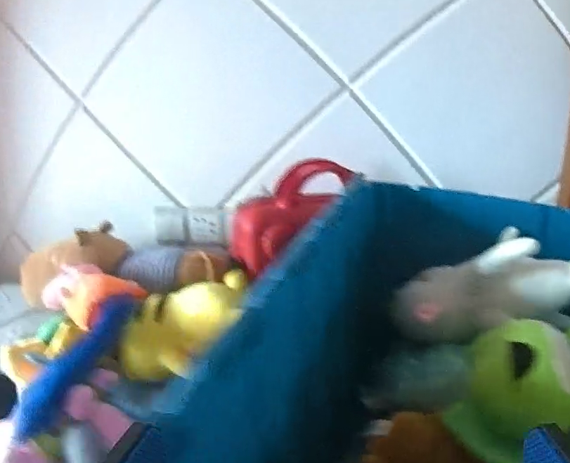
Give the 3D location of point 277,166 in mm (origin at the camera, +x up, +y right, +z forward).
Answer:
(132, -16, 883)

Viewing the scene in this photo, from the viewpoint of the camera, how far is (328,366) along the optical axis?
16.06 inches

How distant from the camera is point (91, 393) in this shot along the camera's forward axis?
0.445 metres

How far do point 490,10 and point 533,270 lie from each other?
56.9cm

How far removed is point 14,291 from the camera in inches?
38.23

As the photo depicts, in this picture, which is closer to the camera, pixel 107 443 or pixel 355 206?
pixel 107 443

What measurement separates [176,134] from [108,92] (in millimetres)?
199

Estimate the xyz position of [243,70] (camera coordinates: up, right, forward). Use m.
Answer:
(0.325, -0.090, 0.833)

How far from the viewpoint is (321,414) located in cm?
38.5

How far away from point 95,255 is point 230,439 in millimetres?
679

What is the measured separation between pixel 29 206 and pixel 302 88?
2.502 ft

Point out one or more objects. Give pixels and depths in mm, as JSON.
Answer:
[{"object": "blue box", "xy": [285, 383], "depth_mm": 292}, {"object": "green plush", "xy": [550, 383], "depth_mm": 269}]

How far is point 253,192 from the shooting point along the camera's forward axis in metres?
0.909

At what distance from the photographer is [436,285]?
493 millimetres

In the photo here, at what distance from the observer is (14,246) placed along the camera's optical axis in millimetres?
1069

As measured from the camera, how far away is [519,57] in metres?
0.719

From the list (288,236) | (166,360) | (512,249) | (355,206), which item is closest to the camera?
(512,249)

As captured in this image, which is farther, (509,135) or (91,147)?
(91,147)
